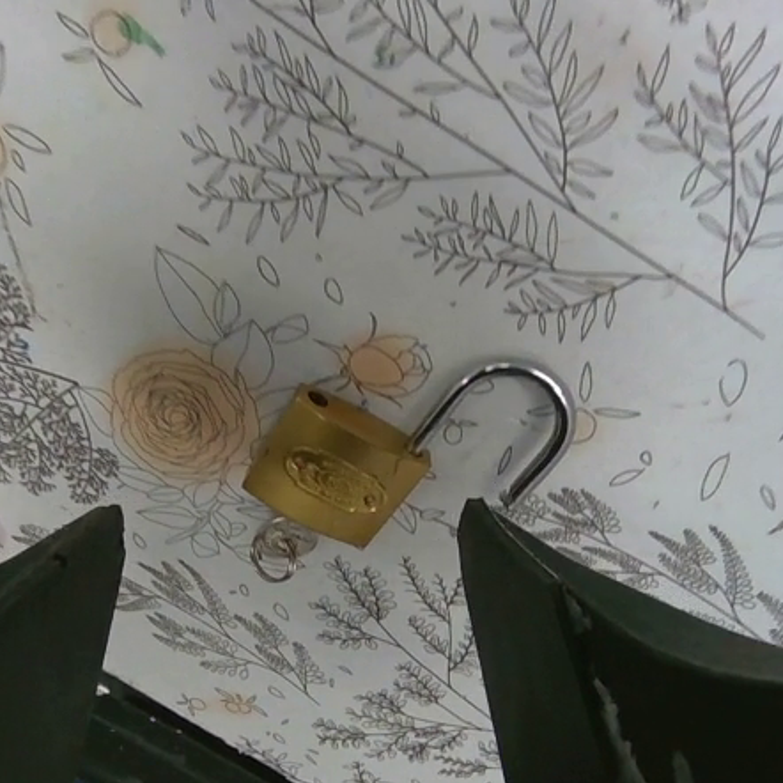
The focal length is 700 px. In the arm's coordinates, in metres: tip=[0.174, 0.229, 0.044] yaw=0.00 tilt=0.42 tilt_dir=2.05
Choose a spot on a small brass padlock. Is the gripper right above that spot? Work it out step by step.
Small brass padlock: pixel (337, 468)
Going straight down, the gripper lands at: (311, 470)
Offset right in the picture ~ 0.006 m
Offset up in the picture ~ 0.001 m
Picture right, in the arm's axes = (cos(yaw), sin(yaw)) = (cos(0.00), sin(0.00)) = (1.000, 0.000)
Picture up, in the arm's axes = (-sin(yaw), cos(yaw)) = (0.000, 1.000)
Move = offset right * picture right + offset up * picture up = 0.006 * (1.000, 0.000) + 0.001 * (0.000, 1.000) = (0.006, 0.001) m
Goal = tip + move = (0.174, 0.229) + (0.006, 0.001) = (0.180, 0.230) m
Length of the move = sqrt(0.006**2 + 0.001**2) = 0.006 m
Lined up (within 0.02 m)? 0.006 < 0.02, so yes
